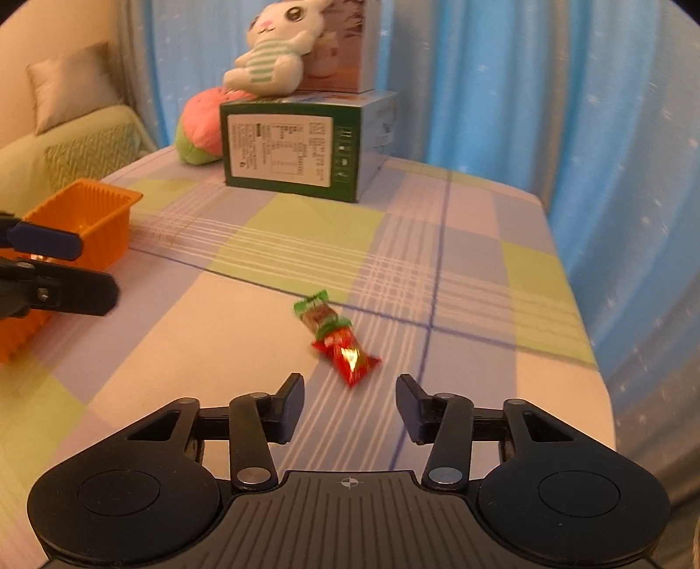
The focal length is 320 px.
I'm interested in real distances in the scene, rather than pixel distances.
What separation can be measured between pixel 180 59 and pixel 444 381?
1389 millimetres

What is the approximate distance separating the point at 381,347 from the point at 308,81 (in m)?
0.44

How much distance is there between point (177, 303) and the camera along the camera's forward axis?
10.64 inches

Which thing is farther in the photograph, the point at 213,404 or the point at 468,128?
the point at 468,128

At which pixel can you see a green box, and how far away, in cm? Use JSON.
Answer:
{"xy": [291, 150], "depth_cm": 38.8}

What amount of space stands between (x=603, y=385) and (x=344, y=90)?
514mm

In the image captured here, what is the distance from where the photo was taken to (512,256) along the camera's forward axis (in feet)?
1.14

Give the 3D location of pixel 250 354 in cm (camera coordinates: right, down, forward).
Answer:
(-7.4, 3.9, 23.6)

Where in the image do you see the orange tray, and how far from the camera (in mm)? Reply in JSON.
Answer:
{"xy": [87, 210], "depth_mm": 354}

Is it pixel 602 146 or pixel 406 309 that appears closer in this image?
pixel 406 309

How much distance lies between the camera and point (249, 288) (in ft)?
0.94

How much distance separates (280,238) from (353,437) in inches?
9.09

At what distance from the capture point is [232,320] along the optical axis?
0.850ft

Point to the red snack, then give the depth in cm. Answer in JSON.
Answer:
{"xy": [348, 352], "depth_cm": 22.4}

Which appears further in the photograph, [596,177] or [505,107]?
[505,107]

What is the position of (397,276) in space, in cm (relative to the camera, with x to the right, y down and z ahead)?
(4.5, -2.5, 30.9)

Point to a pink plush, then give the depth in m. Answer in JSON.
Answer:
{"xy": [199, 126], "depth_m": 0.436}

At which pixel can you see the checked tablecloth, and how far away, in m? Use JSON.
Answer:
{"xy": [481, 272], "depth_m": 0.322}

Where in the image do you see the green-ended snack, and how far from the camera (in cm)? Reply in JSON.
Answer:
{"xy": [319, 314], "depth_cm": 25.4}

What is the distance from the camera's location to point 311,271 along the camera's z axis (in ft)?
1.01

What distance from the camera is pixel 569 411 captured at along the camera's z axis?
20.2cm

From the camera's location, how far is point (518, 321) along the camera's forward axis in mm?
270

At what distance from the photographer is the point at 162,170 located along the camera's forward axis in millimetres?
514
